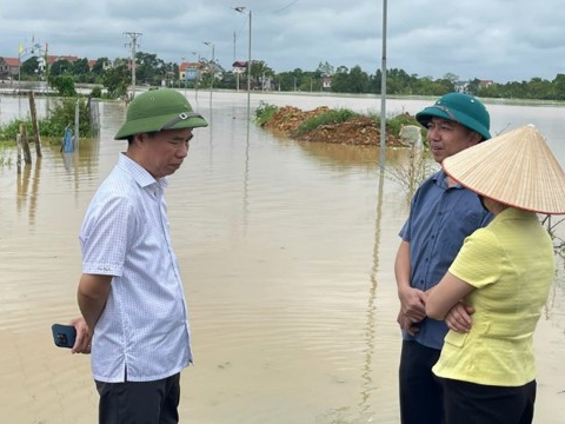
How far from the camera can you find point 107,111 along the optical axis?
157 ft

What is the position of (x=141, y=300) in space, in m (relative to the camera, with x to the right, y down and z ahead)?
(-0.46, 0.29, 2.62)

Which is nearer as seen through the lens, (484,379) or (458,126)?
(484,379)

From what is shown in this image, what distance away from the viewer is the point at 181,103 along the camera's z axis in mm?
2725

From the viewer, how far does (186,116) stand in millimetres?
2724

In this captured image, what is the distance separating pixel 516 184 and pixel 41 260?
663cm

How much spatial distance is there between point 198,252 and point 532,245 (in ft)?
21.9

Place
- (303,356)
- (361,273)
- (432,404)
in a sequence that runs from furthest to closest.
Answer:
(361,273), (303,356), (432,404)

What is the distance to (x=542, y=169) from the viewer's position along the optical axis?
2495 mm

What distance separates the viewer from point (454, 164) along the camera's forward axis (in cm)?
258

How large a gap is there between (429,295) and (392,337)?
11.4 feet

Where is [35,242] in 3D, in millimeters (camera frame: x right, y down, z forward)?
(-2832, 345, 9256)

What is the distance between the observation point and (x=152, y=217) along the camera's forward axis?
2677mm

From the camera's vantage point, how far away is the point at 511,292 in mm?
2394

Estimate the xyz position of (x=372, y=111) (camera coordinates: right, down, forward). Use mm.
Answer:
(3822, -4272, 33741)

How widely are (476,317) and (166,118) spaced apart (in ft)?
3.93

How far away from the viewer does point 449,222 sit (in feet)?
9.66

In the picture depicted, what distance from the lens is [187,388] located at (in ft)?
15.7

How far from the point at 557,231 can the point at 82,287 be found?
9368mm

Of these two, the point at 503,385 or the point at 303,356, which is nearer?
the point at 503,385

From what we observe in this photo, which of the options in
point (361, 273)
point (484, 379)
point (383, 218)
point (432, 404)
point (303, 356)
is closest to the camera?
point (484, 379)

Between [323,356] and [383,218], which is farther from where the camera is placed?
[383,218]

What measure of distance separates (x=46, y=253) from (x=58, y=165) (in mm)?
9652
